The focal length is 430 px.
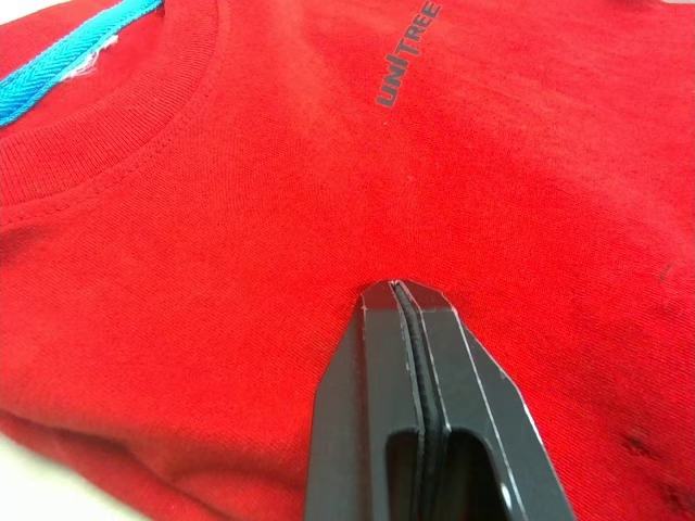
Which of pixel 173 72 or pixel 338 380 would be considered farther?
pixel 173 72

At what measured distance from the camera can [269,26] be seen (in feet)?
0.459

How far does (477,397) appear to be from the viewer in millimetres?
60

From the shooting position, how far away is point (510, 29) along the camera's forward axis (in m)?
0.147

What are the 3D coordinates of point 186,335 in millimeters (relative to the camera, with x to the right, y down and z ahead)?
(-35, 16, 92)

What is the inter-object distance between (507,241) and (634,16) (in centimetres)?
11.8

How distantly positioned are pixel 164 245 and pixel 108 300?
17 millimetres

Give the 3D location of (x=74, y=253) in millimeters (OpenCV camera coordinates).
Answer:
(-65, -1, 101)

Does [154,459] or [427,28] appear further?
[427,28]

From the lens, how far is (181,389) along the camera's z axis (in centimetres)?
8.5

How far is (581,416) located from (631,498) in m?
0.015

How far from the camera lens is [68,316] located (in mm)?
94

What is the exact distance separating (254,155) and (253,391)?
63 millimetres

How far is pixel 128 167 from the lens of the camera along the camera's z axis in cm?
11.2

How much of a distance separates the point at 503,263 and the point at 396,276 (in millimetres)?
25

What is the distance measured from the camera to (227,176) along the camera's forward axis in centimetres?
11.3

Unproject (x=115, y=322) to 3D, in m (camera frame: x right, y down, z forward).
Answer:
(-0.051, 0.014, 0.094)

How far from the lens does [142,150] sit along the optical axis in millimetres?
115

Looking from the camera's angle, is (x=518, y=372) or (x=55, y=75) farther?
(x=55, y=75)

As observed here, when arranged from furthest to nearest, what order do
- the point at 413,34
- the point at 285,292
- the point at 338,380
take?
the point at 413,34 → the point at 285,292 → the point at 338,380

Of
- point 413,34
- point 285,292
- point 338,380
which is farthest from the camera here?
point 413,34

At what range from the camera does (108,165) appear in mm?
112

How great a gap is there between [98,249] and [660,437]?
0.410ft
